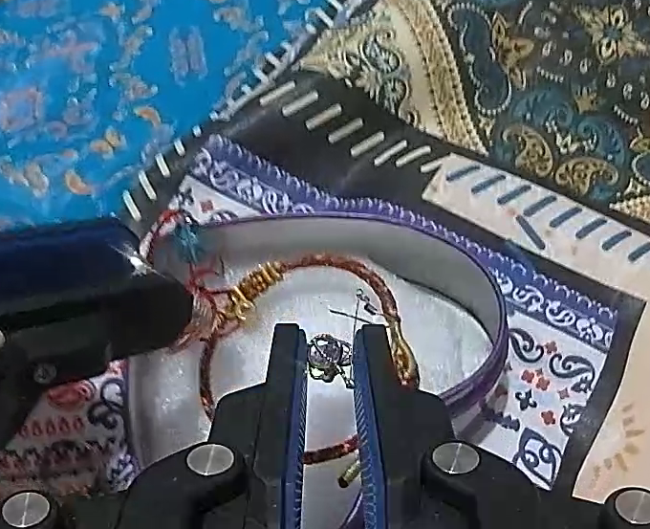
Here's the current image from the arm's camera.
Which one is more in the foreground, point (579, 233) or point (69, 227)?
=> point (69, 227)
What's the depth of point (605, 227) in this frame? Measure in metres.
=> 0.190 metres
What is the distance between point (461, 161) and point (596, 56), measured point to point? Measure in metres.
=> 0.081 metres
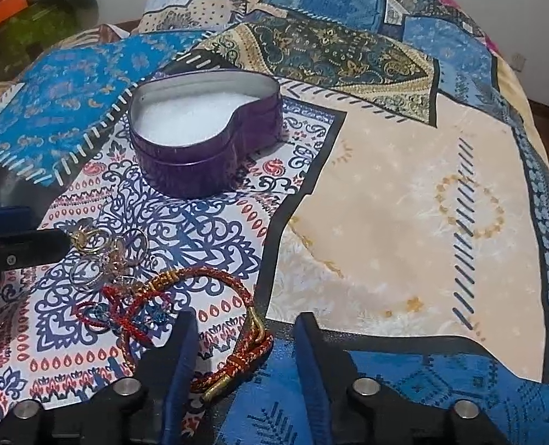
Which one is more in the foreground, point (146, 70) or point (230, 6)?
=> point (146, 70)
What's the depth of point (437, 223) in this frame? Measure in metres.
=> 0.194 metres
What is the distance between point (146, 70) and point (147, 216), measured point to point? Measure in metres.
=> 0.218 metres
